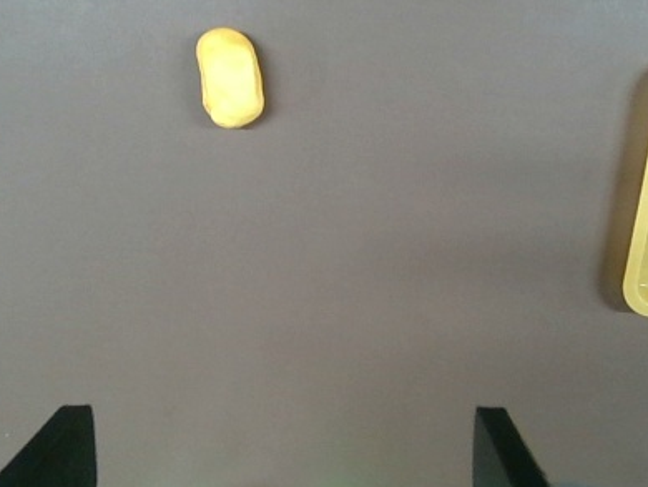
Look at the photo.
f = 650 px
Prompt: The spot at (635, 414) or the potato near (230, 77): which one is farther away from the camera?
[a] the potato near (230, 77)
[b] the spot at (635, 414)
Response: b

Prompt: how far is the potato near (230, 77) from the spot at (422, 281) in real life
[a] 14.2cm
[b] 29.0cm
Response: b

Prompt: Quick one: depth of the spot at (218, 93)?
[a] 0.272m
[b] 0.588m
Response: b

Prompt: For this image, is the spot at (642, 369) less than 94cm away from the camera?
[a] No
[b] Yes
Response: b

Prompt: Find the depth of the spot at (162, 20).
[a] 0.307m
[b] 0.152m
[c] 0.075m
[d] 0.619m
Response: d

